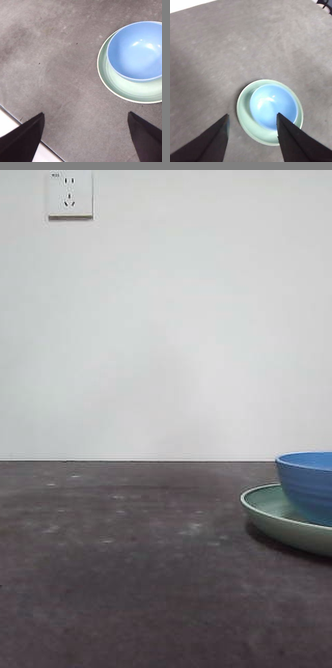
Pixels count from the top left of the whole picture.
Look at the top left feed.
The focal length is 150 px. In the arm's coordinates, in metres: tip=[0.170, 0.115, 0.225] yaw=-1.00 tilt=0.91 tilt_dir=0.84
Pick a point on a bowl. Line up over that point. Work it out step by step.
Bowl: at (143, 50)
Going straight down, the gripper lands at: (120, 144)
Offset right in the image ~ 0.074 m
Offset up in the image ~ 0.201 m
Image right, in the arm's axes = (cos(yaw), sin(yaw)) = (cos(-1.00), sin(-1.00)) = (0.540, -0.841)
Image up, in the arm's axes = (-sin(yaw), cos(yaw)) = (0.841, 0.540)
Move = offset right * image right + offset up * image up = 0.074 * (0.540, -0.841) + 0.201 * (0.841, 0.540) = (0.209, 0.046) m
Goal = tip + move = (0.170, 0.115) + (0.209, 0.046) = (0.379, 0.161) m
Length of the move = sqrt(0.209**2 + 0.046**2) = 0.214 m
Lined up already (within 0.02 m)? 0.214 >= 0.02, so no
